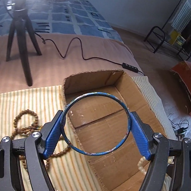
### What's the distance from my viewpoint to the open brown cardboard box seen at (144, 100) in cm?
Roughly 24.8 centimetres.

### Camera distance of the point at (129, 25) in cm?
Roughly 154.1 centimetres.

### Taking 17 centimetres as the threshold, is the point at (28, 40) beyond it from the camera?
Yes.

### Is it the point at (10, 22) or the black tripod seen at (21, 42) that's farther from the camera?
The point at (10, 22).

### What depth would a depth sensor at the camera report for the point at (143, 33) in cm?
Roughly 173.4 centimetres.

